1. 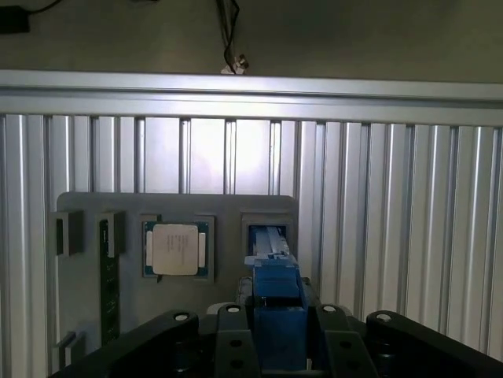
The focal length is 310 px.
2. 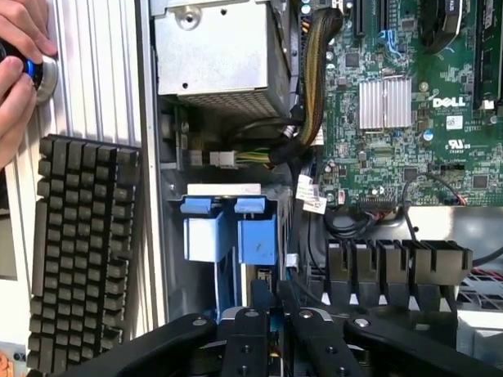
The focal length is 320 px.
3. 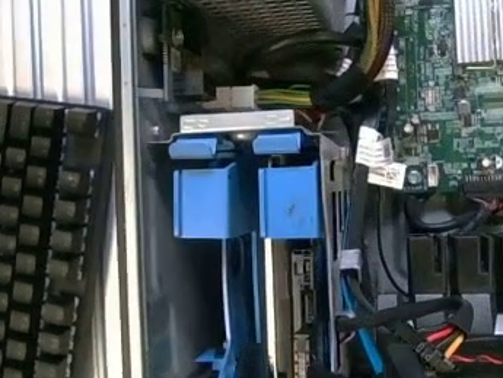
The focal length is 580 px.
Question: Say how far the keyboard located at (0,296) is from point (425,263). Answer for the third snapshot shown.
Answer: 283 millimetres

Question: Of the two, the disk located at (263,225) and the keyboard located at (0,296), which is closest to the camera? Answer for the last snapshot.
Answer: the disk

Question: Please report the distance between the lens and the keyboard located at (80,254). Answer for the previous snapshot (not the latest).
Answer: 363 millimetres

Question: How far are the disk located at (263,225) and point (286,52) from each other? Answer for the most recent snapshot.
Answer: 102 millimetres

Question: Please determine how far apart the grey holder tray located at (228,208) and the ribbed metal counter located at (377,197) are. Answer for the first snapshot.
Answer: 133 millimetres

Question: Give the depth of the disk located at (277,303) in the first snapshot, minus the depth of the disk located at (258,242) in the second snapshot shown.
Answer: -68 millimetres

